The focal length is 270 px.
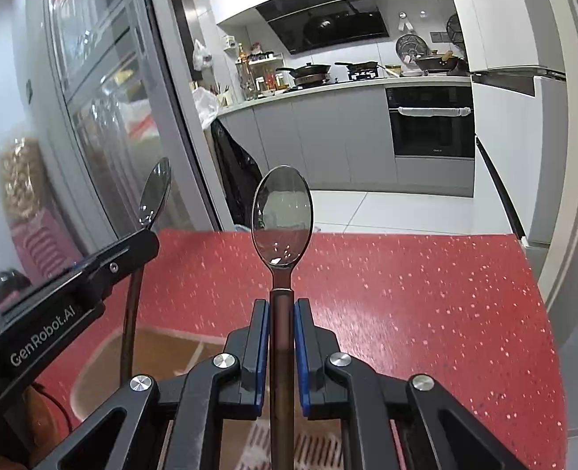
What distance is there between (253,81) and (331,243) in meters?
2.169

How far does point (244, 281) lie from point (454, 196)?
1681mm

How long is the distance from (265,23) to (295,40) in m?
0.345

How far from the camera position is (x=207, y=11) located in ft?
5.639

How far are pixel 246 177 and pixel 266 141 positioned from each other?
1.269 metres

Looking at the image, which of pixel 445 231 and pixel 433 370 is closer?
pixel 433 370

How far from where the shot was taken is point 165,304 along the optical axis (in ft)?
1.234

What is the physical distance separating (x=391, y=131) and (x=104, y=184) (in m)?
1.594

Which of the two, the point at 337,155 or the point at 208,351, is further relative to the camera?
the point at 337,155

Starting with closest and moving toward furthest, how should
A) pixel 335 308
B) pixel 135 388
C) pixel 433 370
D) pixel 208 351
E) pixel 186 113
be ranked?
pixel 135 388, pixel 208 351, pixel 433 370, pixel 335 308, pixel 186 113

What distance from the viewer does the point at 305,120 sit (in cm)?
181.4

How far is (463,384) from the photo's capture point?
0.178 m

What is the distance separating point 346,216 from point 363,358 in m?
1.466

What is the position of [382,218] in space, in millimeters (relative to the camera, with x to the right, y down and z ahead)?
(550, -100, 1545)

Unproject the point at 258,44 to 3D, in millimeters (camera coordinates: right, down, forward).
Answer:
(-261, -1750, 2044)

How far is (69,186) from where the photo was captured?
824 millimetres

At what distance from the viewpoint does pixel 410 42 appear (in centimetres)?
149.4

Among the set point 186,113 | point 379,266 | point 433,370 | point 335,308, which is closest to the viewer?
point 433,370

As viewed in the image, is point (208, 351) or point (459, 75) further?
point (459, 75)

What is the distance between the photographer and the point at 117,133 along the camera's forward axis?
2.026ft

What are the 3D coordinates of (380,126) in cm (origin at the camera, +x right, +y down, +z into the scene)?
(58.6, -69.5, 157.7)

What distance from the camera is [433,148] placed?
57.99 inches

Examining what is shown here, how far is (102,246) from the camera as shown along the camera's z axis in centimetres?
98.1
